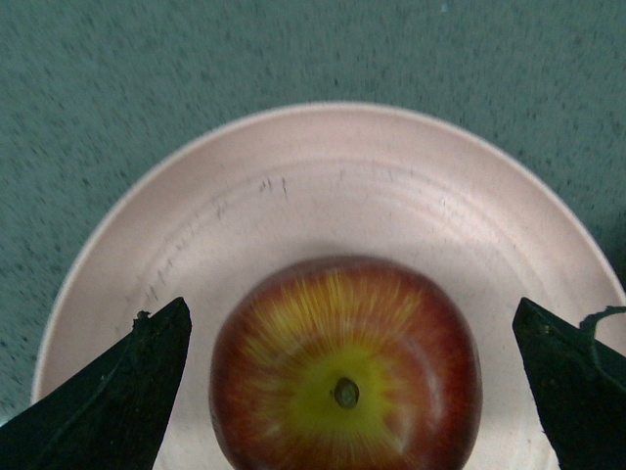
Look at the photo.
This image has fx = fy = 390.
Which is closer to the camera if you compare the apple seen at (344, 367) and the point at (350, 97)?
[1] the apple seen at (344, 367) [2] the point at (350, 97)
-> [1] the apple seen at (344, 367)
Work out whether the point at (156, 122) or the point at (343, 127) is the more distant one.
[1] the point at (156, 122) [2] the point at (343, 127)
-> [1] the point at (156, 122)
Next: the point at (87, 258) or the point at (603, 47), which is closer to the camera?
[1] the point at (603, 47) [2] the point at (87, 258)
-> [2] the point at (87, 258)
What's the camera depth reading for the point at (440, 117)?
[1] 53mm [2] 27mm [3] 104mm [4] 202mm
-> [4] 202mm
Can you tell how far the point at (499, 134) is from the camera?
[1] 144mm [2] 288mm [3] 203mm
-> [3] 203mm
